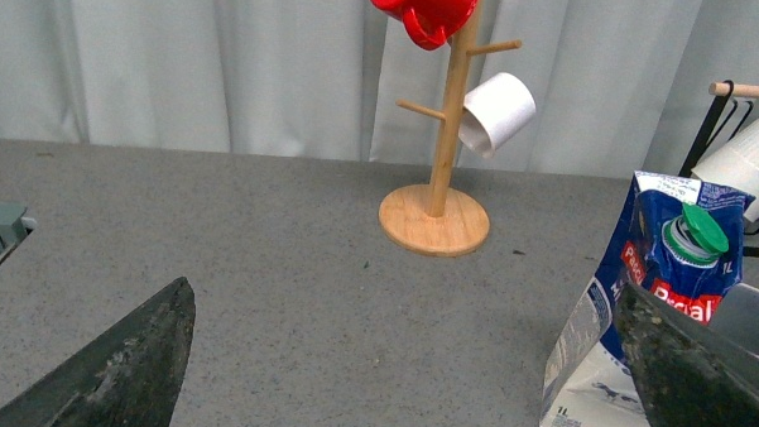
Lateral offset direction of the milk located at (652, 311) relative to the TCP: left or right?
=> right
